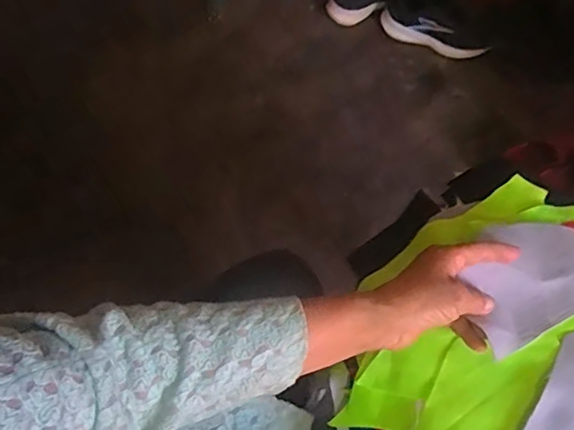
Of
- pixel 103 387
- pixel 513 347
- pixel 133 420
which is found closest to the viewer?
pixel 103 387

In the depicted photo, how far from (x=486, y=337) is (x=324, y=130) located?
73.9cm

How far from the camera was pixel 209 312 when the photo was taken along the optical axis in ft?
1.340

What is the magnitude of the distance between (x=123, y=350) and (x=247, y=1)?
1013mm

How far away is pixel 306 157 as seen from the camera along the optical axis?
1111mm

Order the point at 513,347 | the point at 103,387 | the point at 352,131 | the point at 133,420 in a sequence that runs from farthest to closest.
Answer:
the point at 352,131 → the point at 513,347 → the point at 133,420 → the point at 103,387

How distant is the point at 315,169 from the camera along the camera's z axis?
43.12 inches

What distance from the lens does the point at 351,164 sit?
3.637ft

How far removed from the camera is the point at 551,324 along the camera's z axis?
479mm

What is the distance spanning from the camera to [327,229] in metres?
1.034

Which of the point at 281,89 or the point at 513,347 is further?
the point at 281,89

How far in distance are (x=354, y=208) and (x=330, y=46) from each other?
14.86 inches

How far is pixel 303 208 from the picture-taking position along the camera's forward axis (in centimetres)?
103.8

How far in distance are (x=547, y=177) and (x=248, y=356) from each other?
85.0 centimetres

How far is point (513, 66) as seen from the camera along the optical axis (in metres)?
1.205

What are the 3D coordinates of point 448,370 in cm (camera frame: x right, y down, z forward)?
(13.7, 13.2, 48.5)

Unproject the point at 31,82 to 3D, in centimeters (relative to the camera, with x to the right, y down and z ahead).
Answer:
(-52.0, -26.9, 121.0)

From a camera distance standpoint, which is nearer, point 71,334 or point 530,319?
point 71,334

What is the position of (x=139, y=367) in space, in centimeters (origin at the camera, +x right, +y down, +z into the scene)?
(-9.7, 10.1, 38.0)

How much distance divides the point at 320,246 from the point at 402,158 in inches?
9.88

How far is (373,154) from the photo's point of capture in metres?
1.121

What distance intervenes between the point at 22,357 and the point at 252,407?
27.1 cm

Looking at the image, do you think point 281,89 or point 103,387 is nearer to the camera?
point 103,387
